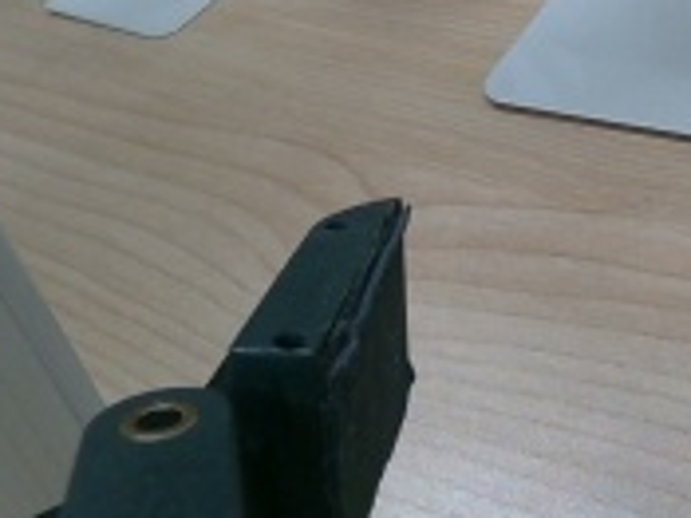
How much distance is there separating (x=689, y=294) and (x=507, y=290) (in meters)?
0.039

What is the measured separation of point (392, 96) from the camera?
24.8 centimetres

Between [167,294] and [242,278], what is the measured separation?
0.021m

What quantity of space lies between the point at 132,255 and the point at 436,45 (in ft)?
0.342

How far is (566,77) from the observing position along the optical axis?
0.219 metres

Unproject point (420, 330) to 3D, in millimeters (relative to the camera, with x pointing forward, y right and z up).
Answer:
(186, 17, -15)

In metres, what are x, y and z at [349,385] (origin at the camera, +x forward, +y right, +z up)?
(0.077, 0.001, -0.011)

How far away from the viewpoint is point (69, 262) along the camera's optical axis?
0.843ft

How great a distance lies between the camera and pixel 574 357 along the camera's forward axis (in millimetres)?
165

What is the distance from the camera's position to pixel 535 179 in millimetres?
202

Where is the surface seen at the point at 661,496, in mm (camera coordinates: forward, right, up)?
(140, 53, -41)

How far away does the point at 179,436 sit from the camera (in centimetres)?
6.9

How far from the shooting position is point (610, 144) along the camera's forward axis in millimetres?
199

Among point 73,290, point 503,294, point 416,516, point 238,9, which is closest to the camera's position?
point 416,516

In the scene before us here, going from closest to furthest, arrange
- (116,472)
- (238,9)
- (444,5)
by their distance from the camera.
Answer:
1. (116,472)
2. (444,5)
3. (238,9)

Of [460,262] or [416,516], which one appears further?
[460,262]

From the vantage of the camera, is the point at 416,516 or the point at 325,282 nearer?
the point at 325,282

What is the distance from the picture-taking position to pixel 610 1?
232 millimetres

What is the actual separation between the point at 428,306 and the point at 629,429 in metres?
0.055

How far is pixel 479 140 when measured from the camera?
0.220 m

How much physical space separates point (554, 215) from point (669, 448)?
64 millimetres

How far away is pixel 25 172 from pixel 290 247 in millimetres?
120

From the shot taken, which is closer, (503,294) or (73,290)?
(503,294)
